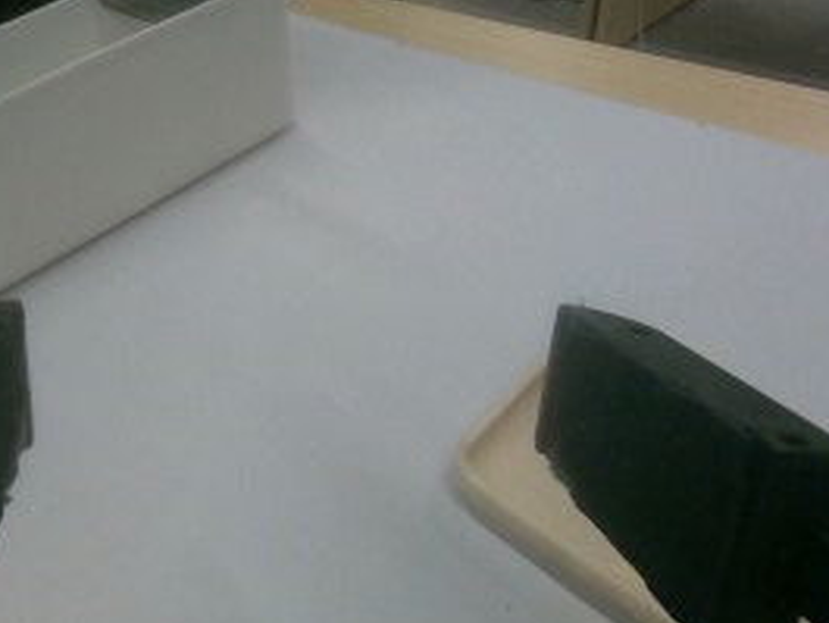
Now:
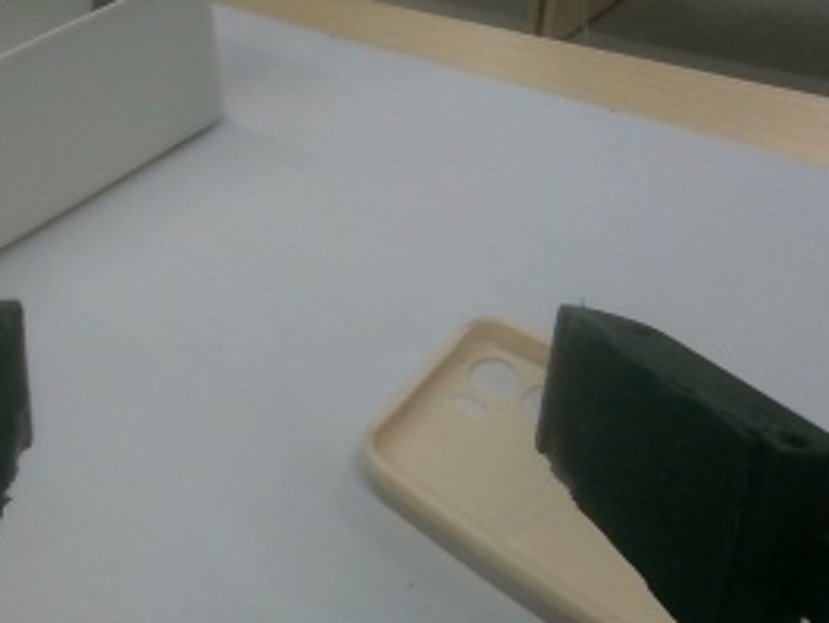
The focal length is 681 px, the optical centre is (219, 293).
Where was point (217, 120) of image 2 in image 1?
[288, 125]
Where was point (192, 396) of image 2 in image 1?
[272, 403]
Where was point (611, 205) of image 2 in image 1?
[705, 221]
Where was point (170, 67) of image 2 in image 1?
[245, 71]
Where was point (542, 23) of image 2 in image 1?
[595, 31]
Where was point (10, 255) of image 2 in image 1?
[82, 255]
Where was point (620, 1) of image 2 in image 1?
[677, 11]
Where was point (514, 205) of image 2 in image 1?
[601, 219]
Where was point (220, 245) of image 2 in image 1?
[295, 252]
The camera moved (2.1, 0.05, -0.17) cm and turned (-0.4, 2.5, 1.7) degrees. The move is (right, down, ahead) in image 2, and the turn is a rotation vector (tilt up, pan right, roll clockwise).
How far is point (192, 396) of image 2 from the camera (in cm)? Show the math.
Same point in image 1: (272, 403)
Lens distortion: small
Corrected for the turn = (272, 403) rotated by (0.4, -2.5, -1.7) degrees = (245, 397)
Shift in x = 245 − 192 = 53 px
Pixels from centre = 245 − 219 = 26 px
Depth = (focal length × move right − pixels from centre × move ahead) / shift = (681 × 2.1 − 26 × (-0.17)) / 53 = (1430.1 − (-4.42)) / 53 = 1434.52 / 53 = 27.1 cm
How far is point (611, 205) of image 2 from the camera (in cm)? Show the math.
Same point in image 1: (705, 221)
Lens distortion: small
Corrected for the turn = (705, 221) rotated by (0.4, -2.5, -1.7) degrees = (660, 205)
Shift in x = 660 − 611 = 49 px
Pixels from centre = 660 − 219 = 441 px
Depth = (focal length × move right − pixels from centre × move ahead) / shift = (681 × 2.1 − 441 × (-0.17)) / 49 = (1430.1 − (-74.97)) / 49 = 1505.07 / 49 = 30.7 cm
